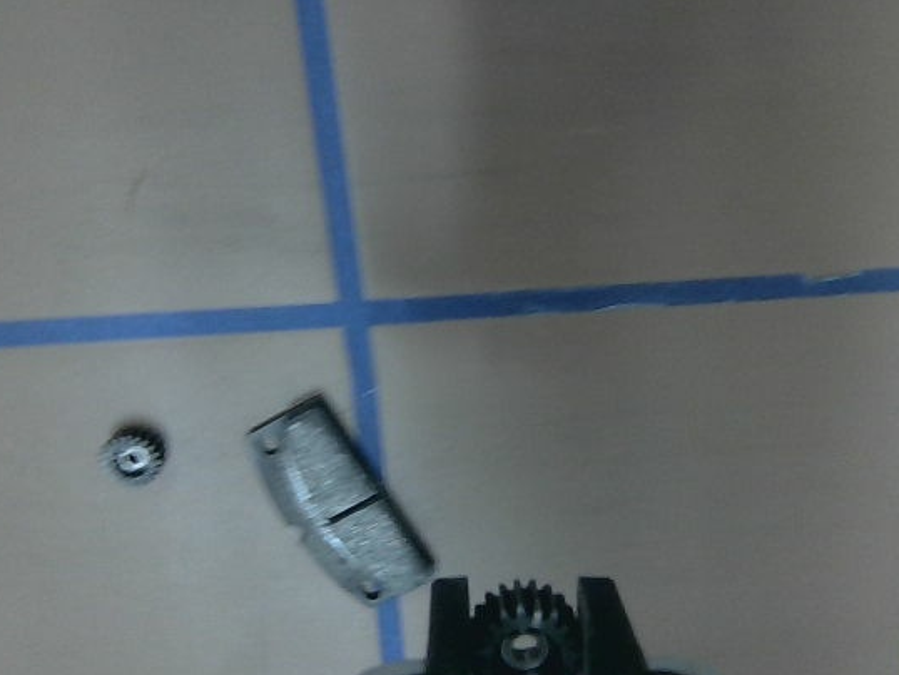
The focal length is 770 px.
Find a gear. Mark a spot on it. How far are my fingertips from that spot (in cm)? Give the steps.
Where the fingertips would meet: at (522, 626), depth ≈ 16.0 cm
Gear: at (537, 630), depth ≈ 14.0 cm
Ahead = object depth - fingertip depth = 14.0 - 16.0 = -2.0 cm
Right of the fingertips ≈ 0.1 cm
Down from the fingertips ≈ -0.7 cm
Distance = sqrt(ahead^2 + right^2 + down^2) = sqrt((-2.0)^2 + 0.1^2 + (-0.7)^2) = 2.1 cm
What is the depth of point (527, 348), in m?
0.304
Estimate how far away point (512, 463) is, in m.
0.316
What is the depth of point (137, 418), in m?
0.296
